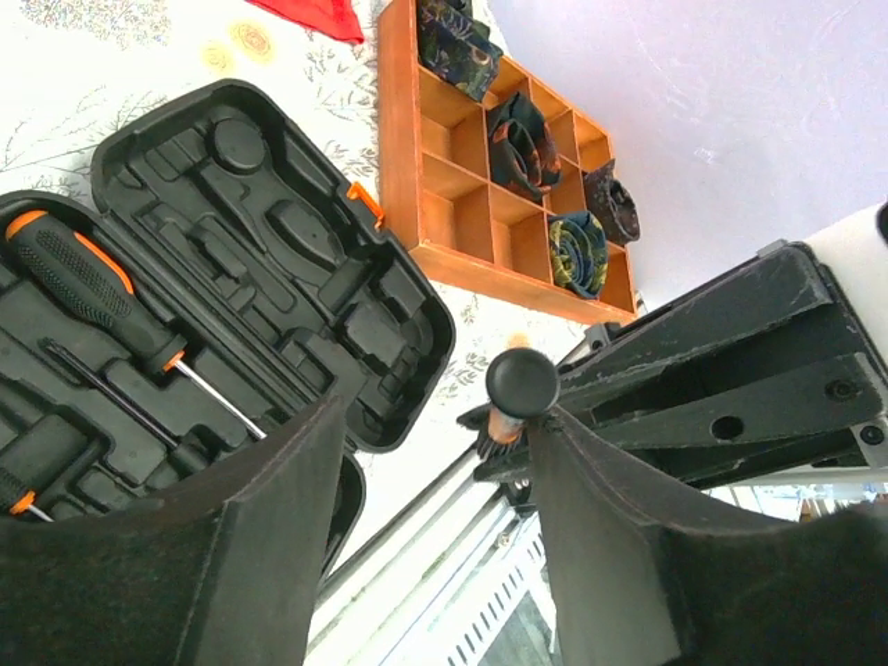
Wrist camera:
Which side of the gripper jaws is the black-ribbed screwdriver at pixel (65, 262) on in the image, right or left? left
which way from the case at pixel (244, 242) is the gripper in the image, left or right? right
